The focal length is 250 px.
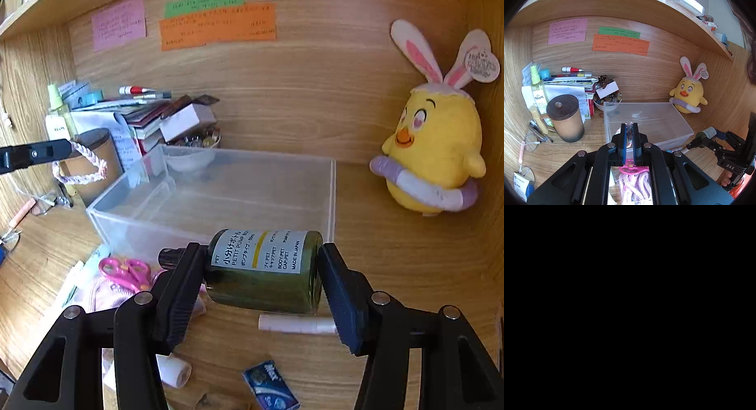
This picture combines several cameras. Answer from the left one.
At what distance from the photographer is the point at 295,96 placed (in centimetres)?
38.0

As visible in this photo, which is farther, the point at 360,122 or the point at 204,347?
the point at 360,122

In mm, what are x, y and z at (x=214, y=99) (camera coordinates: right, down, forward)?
(-64, -178, 402)

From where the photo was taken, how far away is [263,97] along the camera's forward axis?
15.47 inches

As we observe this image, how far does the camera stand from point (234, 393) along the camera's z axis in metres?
0.165

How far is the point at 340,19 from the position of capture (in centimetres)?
28.2

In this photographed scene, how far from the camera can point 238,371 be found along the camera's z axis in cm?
18.1

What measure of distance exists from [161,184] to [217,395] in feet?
0.990

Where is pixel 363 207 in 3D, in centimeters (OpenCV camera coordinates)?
(15.5, 0.5, 33.2)

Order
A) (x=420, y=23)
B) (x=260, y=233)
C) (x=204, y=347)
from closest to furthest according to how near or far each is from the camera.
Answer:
(x=260, y=233) < (x=204, y=347) < (x=420, y=23)

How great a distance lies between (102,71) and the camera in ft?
1.373

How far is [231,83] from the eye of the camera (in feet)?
1.282

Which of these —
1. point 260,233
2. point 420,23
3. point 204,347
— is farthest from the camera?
point 420,23

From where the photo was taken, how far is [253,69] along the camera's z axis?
0.367m

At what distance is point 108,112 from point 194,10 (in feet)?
0.712

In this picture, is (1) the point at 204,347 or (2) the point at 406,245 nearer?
(1) the point at 204,347

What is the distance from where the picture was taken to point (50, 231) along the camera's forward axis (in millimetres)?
329

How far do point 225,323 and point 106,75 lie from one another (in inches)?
20.42

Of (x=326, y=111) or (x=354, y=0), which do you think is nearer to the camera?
(x=354, y=0)

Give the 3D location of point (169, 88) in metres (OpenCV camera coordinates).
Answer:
(-0.155, -0.213, 0.419)

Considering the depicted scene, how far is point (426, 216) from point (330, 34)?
30.3 centimetres

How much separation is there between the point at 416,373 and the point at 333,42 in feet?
1.391

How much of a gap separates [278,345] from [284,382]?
3.8 cm
